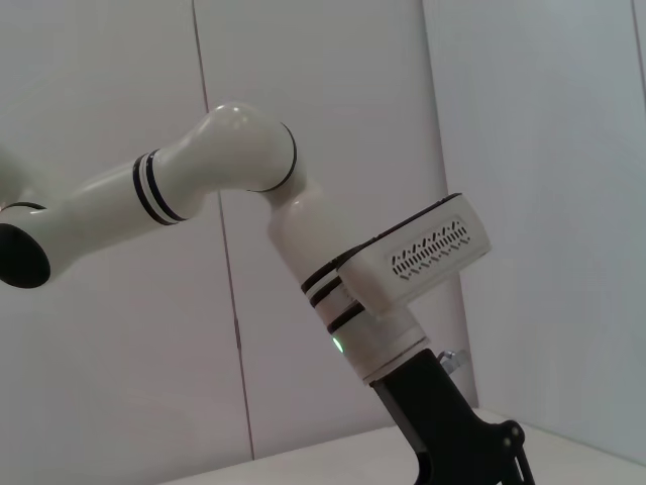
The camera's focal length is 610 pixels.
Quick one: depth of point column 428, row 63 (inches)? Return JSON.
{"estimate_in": 41.2}

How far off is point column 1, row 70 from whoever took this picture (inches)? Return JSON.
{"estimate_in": 31.6}

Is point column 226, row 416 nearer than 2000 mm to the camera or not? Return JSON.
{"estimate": true}

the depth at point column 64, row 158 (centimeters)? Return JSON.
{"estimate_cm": 82.9}

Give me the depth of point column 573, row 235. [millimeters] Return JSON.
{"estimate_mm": 781}

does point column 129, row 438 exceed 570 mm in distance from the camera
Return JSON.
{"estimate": true}

